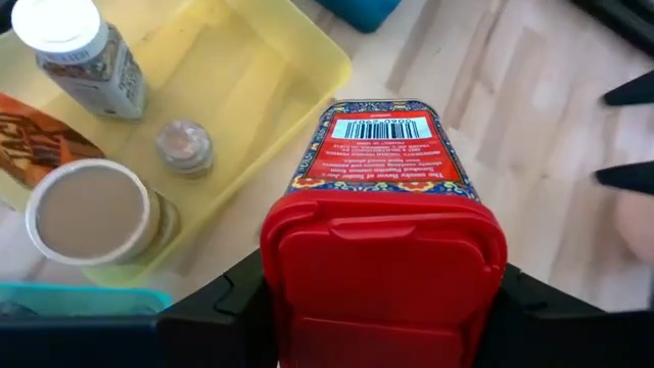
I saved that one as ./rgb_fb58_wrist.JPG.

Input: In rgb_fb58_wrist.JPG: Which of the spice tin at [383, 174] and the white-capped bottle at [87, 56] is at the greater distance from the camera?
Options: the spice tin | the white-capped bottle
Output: the white-capped bottle
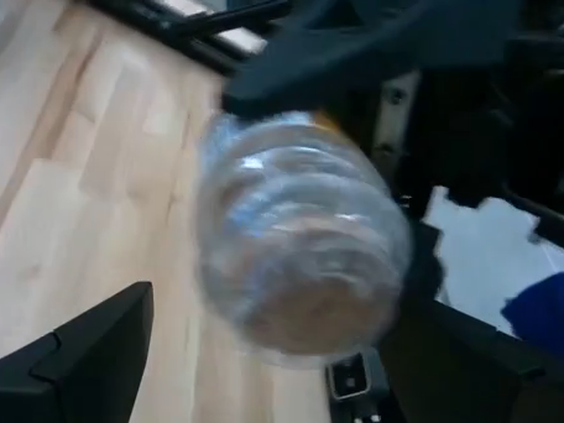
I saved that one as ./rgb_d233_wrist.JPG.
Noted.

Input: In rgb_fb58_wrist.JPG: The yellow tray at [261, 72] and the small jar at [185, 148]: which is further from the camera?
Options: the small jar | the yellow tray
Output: the yellow tray
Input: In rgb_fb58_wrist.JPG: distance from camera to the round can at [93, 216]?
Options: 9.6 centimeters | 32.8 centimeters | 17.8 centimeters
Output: 17.8 centimeters
